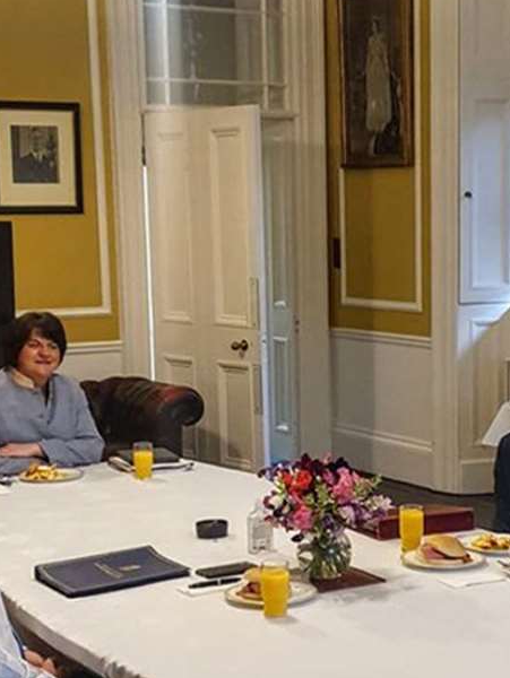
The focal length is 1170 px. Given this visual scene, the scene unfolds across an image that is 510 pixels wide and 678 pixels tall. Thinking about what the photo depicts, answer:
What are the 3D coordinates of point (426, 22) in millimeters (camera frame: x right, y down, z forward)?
(885, -1632, 5876)

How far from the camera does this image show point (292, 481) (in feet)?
8.02

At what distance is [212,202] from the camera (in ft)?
19.4

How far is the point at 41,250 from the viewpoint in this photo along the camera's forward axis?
5804mm

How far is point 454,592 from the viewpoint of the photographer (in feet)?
8.02

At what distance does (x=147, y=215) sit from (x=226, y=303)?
26.1 inches

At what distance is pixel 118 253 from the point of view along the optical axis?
19.7 ft

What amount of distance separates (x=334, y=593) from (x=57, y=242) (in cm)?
372

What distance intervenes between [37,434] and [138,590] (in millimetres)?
1591

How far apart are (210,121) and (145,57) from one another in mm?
570

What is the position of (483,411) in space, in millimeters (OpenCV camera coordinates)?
(1184, 371, 6090)

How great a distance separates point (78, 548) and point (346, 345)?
3.96 m

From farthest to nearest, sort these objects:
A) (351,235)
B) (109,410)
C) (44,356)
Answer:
1. (351,235)
2. (109,410)
3. (44,356)

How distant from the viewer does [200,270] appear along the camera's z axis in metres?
5.98

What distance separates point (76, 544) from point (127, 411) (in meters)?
2.52

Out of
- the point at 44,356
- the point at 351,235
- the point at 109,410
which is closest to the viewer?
the point at 44,356

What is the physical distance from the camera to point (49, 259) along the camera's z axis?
5.82m

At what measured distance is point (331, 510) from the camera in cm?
243

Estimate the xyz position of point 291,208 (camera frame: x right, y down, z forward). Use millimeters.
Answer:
(207, -748, 6611)

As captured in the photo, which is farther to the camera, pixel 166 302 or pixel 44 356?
pixel 166 302

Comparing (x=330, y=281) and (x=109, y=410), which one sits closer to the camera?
(x=109, y=410)

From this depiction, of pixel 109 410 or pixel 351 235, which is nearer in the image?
pixel 109 410

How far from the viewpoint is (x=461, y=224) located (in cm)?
587
